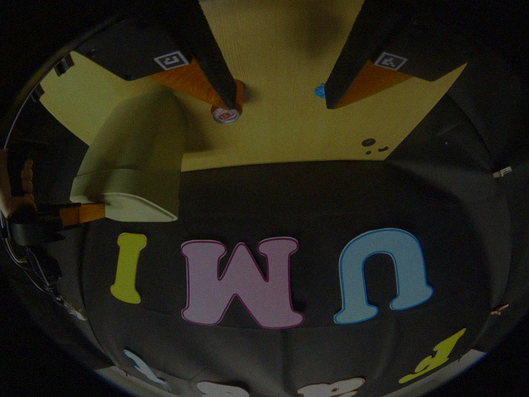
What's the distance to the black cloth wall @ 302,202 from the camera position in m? 0.612 m
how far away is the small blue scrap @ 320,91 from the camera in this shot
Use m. 0.381 m
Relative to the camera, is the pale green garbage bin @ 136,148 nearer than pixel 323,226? yes
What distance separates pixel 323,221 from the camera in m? 0.569 m
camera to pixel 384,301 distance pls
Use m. 0.418 m
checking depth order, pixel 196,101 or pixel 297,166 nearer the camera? pixel 196,101
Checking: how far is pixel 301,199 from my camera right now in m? 0.618 m
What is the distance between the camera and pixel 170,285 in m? 0.498 m
